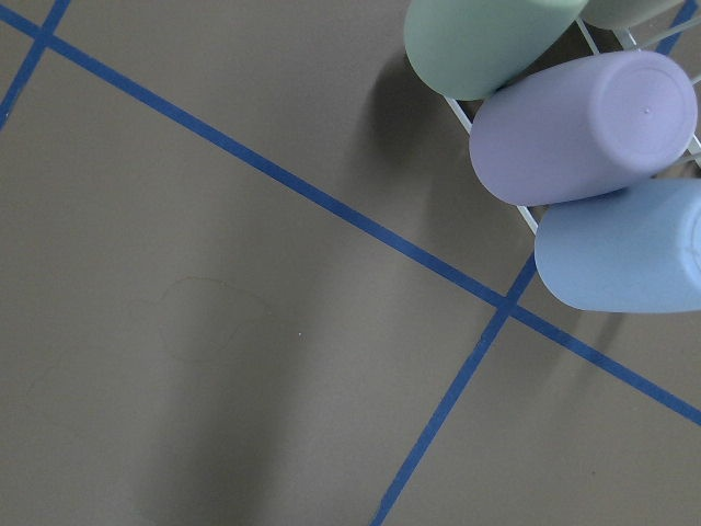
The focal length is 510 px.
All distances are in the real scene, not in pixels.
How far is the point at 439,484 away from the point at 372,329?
12.8 centimetres

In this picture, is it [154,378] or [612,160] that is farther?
[154,378]

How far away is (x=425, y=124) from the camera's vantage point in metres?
0.365

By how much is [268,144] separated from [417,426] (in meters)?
0.236

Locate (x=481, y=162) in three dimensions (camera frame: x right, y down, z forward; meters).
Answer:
(0.076, -0.057, 0.294)

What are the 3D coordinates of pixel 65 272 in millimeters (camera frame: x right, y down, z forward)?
(-213, 8, 376)

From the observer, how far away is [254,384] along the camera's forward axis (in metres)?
0.378

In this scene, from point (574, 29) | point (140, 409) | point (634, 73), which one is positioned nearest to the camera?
point (634, 73)

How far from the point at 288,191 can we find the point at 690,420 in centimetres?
34.2

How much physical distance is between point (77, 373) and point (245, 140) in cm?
21.5

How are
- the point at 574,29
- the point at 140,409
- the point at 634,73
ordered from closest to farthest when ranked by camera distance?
the point at 634,73 < the point at 574,29 < the point at 140,409

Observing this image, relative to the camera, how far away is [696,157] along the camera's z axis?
0.346 meters

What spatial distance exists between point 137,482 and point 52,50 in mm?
327

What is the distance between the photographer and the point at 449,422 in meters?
0.376

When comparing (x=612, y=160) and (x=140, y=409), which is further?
(x=140, y=409)

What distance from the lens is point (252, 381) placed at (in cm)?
37.8

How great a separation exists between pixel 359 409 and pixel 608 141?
25.0 centimetres

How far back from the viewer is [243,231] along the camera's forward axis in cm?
37.2

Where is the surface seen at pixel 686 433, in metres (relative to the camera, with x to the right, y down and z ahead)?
(0.248, 0.127, 0.372)

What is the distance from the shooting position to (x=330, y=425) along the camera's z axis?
0.378 meters

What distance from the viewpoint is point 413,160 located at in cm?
36.6

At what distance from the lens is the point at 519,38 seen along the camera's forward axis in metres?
0.241
